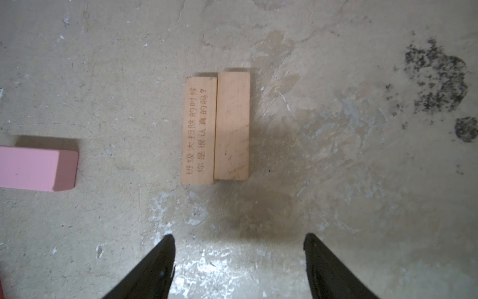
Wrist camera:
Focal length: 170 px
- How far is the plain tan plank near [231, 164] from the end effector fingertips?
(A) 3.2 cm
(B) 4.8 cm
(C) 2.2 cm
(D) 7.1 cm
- (B)
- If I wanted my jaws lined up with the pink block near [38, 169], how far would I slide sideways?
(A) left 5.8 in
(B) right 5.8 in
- (A)
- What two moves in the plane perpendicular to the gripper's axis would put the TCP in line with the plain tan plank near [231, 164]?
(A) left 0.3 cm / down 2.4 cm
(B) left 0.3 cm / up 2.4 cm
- (B)
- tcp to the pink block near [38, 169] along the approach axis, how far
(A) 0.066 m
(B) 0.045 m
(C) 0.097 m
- (B)
